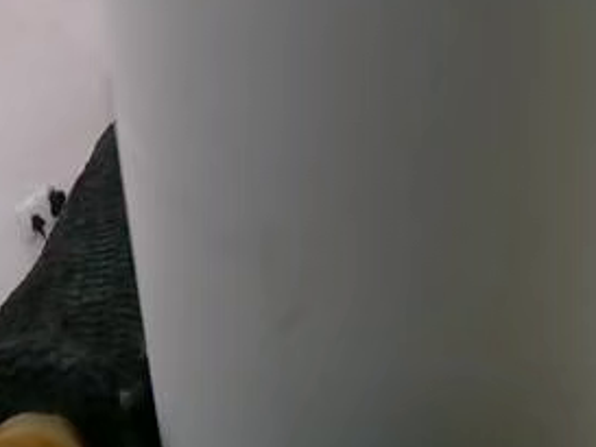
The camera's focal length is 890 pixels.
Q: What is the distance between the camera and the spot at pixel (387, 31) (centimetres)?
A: 5.1
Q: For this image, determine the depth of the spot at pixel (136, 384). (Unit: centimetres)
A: 6.2
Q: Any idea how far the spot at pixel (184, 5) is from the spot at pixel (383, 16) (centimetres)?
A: 1.3
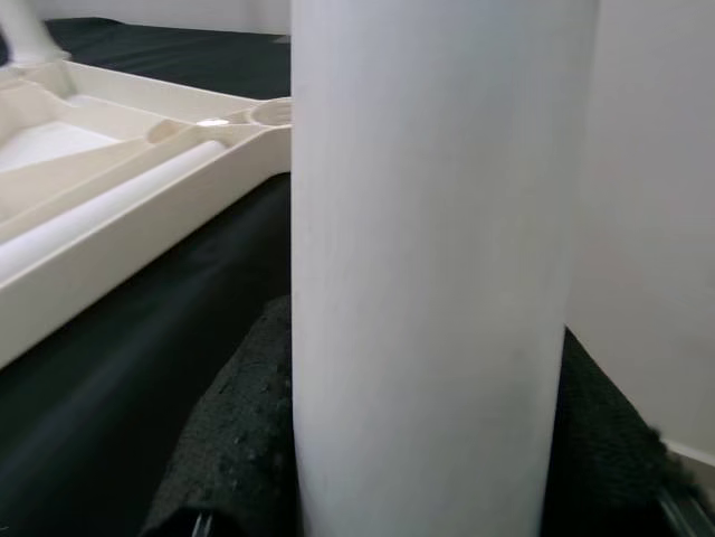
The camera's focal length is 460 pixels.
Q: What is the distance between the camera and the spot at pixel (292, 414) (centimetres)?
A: 6.2
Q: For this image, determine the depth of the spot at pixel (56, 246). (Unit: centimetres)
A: 20.8
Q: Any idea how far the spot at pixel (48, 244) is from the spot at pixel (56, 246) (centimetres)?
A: 0.3
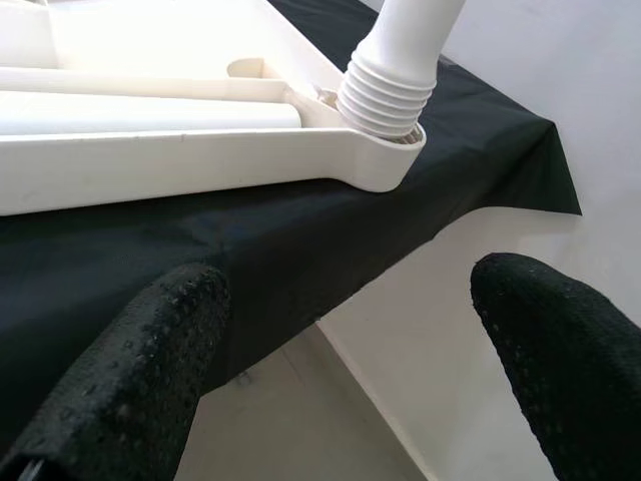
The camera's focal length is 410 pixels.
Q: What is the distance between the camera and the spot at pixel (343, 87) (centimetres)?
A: 23.6
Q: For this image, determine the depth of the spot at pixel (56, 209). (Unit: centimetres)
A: 17.1
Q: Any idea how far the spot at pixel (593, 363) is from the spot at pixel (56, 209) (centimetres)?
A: 19.2
